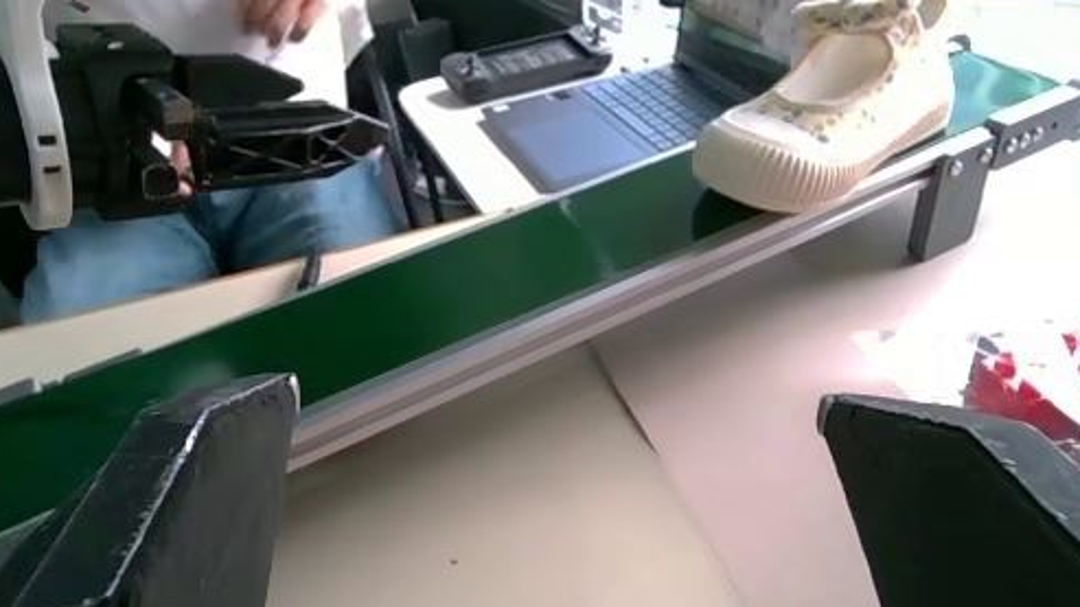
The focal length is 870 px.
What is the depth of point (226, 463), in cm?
7.7
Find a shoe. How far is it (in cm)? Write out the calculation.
Location: (868, 88)
Edge pixels: (707, 182), (947, 13)
Size in the image = sqrt((947 - 707)**2 + (182 - 13)**2) = 294 px
Physical size ~ 14.2 cm
Depth = focal length * physical size / size in the image = 870 * 14.2 / 294 = 42.0 cm
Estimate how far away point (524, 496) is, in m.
0.367
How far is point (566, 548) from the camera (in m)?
0.345
